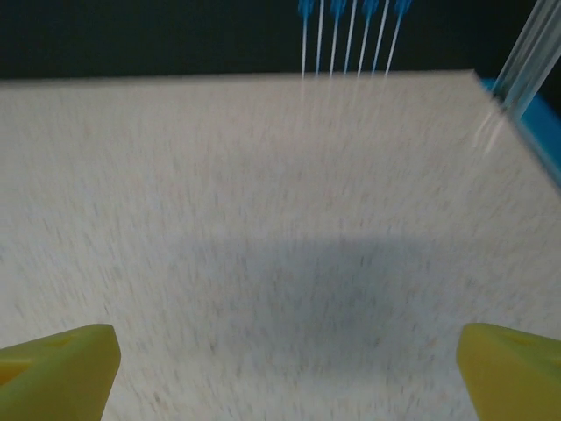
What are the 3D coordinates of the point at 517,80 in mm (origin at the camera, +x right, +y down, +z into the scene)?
(299, -169, 430)

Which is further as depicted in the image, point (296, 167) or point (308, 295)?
point (296, 167)

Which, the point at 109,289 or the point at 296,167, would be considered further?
the point at 296,167

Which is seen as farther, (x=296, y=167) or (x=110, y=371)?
(x=296, y=167)

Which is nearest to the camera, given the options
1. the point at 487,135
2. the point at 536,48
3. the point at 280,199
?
the point at 280,199

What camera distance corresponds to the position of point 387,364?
22.5 cm

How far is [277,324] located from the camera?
0.794 ft

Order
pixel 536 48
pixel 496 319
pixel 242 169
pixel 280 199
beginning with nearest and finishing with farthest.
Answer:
1. pixel 496 319
2. pixel 280 199
3. pixel 242 169
4. pixel 536 48

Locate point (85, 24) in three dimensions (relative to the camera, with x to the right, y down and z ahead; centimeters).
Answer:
(-22.9, -22.0, 39.6)

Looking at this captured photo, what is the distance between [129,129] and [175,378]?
27.7 centimetres

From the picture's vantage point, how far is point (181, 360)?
227mm

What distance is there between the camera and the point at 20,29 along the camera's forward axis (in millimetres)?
398

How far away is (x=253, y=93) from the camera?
16.64 inches

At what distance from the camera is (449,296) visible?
25.4 centimetres

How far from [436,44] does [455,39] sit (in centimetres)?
2.2

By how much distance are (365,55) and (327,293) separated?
0.322 metres

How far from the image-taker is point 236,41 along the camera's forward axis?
41.6cm

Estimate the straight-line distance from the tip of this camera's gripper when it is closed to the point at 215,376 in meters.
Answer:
0.153

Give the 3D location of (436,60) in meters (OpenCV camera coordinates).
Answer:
(0.200, -0.198, 0.440)

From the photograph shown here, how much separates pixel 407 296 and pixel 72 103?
17.01 inches

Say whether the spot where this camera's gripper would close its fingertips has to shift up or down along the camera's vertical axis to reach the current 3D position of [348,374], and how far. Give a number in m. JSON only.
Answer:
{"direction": "down", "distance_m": 0.069}

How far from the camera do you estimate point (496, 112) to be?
1.297ft

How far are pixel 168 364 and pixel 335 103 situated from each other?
0.327 metres

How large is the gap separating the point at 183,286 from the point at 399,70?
1.268 feet

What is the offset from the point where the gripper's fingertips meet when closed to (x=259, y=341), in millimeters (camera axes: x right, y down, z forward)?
(-17, 53, 142)

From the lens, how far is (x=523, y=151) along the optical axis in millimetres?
354

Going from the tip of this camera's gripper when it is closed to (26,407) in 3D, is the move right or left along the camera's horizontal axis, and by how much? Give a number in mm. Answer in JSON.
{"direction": "left", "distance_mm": 48}
